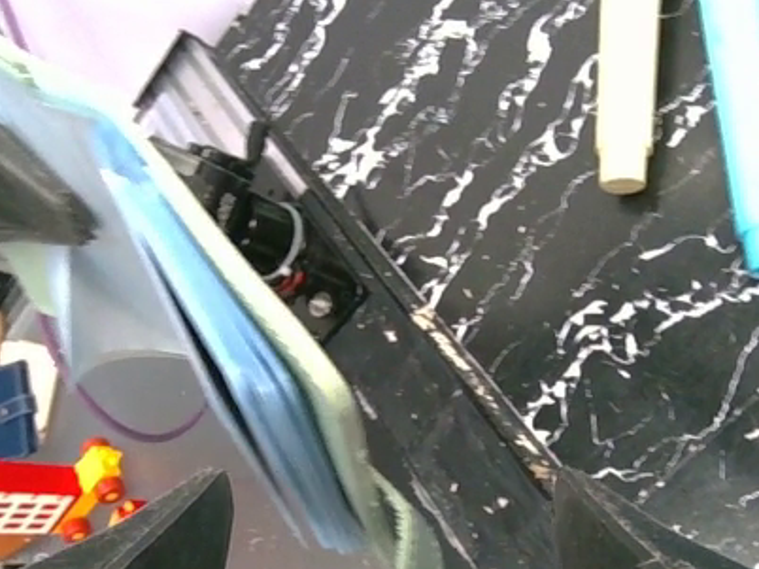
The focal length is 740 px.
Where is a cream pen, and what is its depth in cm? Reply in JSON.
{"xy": [631, 50], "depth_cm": 42.4}
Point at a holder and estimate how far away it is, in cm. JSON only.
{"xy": [289, 401], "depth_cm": 12.3}
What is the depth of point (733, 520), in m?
0.38
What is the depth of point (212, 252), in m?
0.13
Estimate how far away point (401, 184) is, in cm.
55.1
